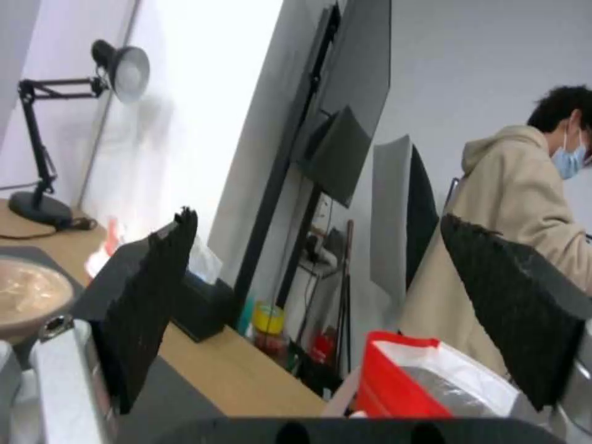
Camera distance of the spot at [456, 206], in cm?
104.2
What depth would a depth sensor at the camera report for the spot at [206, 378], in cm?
64.5
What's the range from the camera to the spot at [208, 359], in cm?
69.8
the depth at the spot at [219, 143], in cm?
91.0
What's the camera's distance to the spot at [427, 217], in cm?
170.3
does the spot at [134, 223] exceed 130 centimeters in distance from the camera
Nope
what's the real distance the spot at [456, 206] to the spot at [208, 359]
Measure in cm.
88.8
